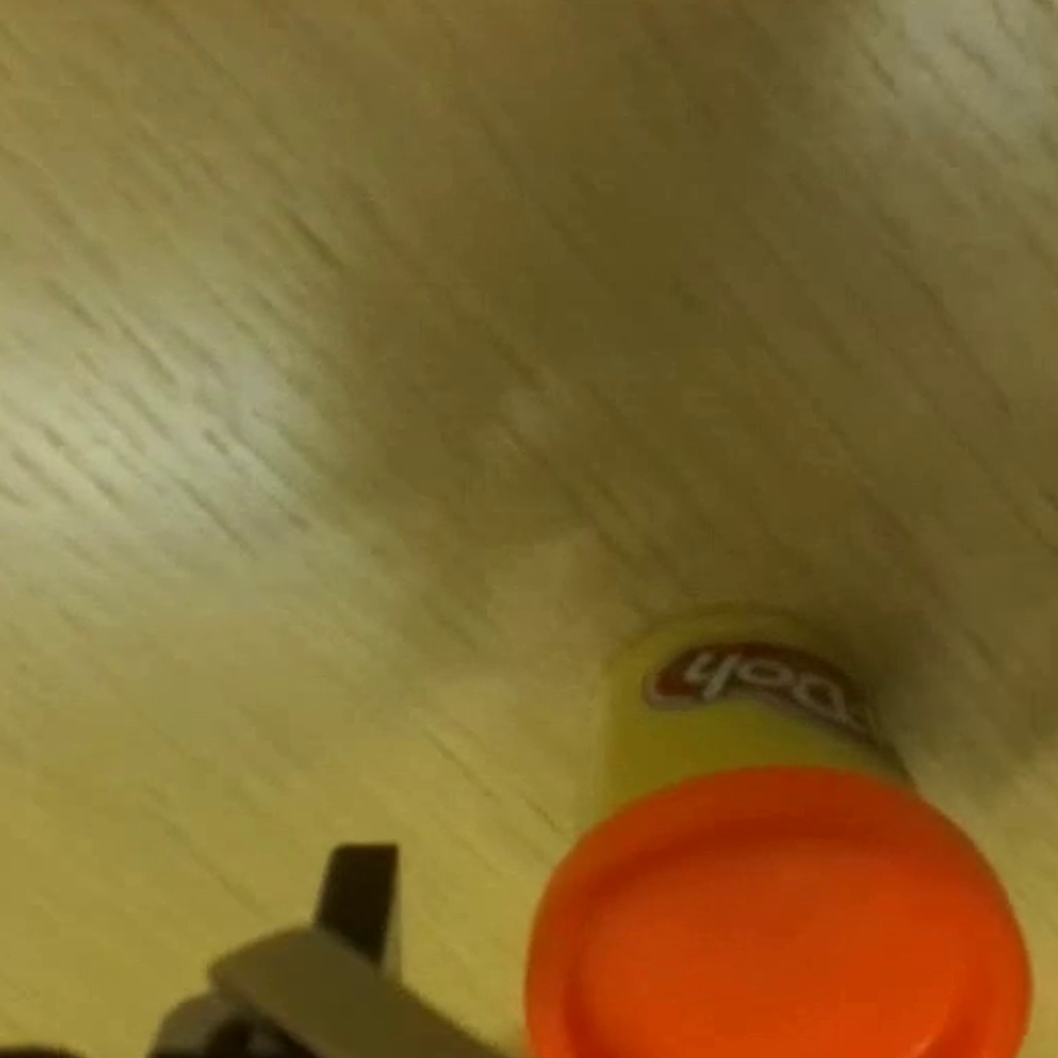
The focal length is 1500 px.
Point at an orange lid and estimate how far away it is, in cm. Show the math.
Pixel: (780, 979)
Opposite edges: (529, 980), (1026, 980)
Apparent size = 1026 - 529 = 497 px
Physical size ≈ 5.0 cm
Distance from the camera = focal length * physical size / apparent size = 1500 * 5.0 / 497 = 15.1 cm
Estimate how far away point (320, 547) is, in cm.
18.9
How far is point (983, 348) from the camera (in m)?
0.170
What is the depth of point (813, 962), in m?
0.152
